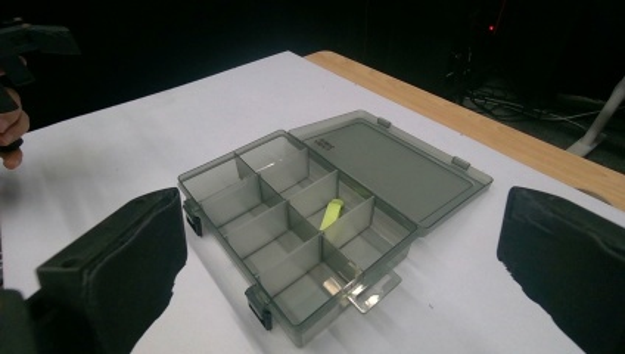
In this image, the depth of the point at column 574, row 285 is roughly 6.1 cm.
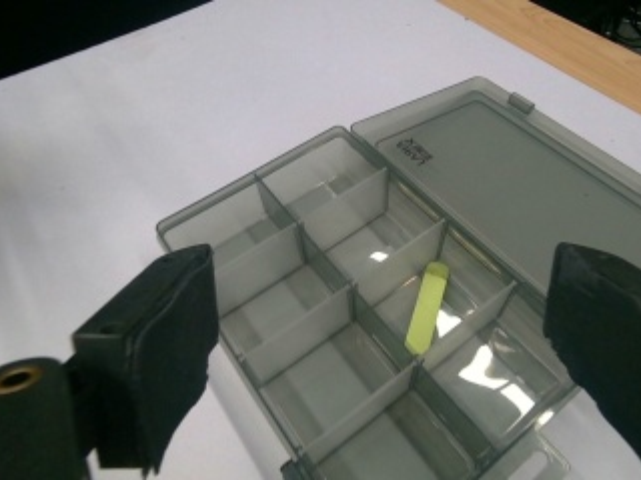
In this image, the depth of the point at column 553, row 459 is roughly 19.7 cm.
